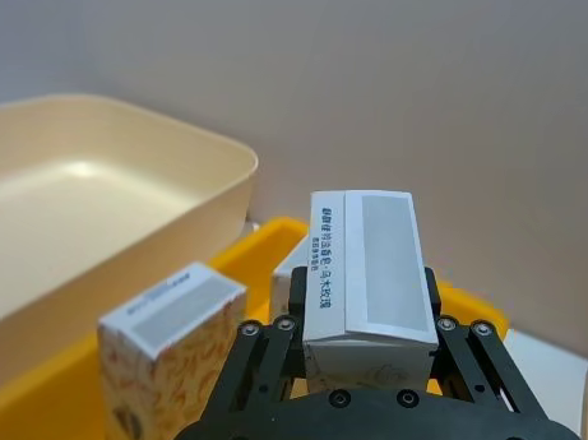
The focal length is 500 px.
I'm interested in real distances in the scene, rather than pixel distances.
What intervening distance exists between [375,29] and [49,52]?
39.6 cm

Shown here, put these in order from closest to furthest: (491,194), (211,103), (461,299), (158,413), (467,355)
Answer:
1. (467,355)
2. (158,413)
3. (461,299)
4. (491,194)
5. (211,103)

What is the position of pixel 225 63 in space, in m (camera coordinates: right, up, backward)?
(-0.064, 0.146, -0.464)

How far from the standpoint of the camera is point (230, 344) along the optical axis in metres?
0.257

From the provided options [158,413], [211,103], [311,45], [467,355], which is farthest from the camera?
[211,103]

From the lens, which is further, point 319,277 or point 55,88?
point 55,88

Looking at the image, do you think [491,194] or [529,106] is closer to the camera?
[529,106]

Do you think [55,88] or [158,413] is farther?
[55,88]

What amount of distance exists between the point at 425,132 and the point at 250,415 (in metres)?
0.320

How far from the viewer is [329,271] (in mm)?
149

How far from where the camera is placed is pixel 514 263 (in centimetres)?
40.1

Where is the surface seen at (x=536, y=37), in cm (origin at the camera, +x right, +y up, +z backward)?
(16.9, 12.7, -32.9)

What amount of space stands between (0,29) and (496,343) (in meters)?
0.667

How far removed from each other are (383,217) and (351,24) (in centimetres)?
27.9

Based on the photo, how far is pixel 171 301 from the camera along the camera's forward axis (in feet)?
0.776

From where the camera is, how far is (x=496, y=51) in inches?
13.58

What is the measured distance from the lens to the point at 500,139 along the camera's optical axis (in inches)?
14.50

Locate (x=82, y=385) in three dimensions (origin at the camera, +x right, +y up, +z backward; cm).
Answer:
(-10.1, -7.9, -25.4)

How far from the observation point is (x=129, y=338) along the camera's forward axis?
0.215 metres

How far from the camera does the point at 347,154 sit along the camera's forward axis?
17.24 inches

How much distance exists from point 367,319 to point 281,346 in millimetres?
26

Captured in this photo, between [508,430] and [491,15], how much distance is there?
31.1 cm

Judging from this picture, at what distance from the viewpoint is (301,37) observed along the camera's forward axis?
0.416 m
